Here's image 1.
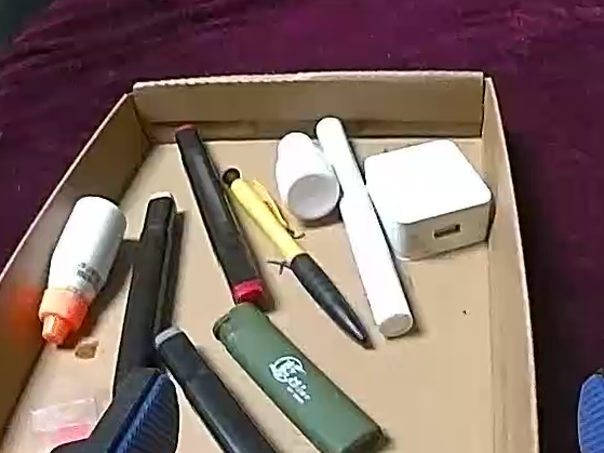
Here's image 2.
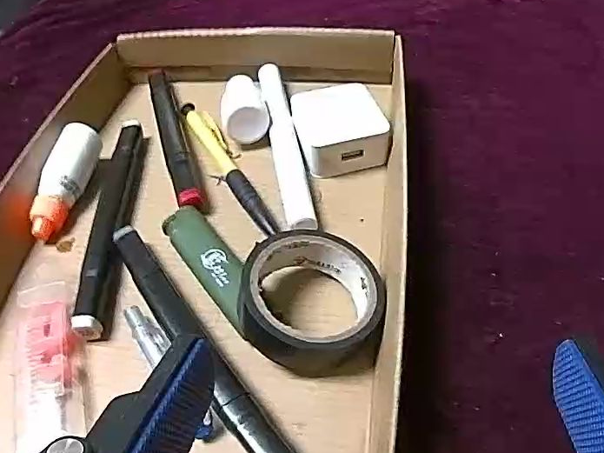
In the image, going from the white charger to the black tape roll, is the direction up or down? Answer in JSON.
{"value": "down"}
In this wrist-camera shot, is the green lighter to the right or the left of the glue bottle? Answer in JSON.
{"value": "right"}
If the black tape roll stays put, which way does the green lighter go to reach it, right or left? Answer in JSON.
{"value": "right"}
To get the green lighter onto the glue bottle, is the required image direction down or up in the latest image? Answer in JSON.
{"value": "up"}
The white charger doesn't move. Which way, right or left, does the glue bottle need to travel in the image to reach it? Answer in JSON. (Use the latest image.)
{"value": "right"}
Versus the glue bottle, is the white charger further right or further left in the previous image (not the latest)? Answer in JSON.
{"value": "right"}
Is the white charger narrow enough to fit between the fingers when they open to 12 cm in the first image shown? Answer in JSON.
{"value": true}
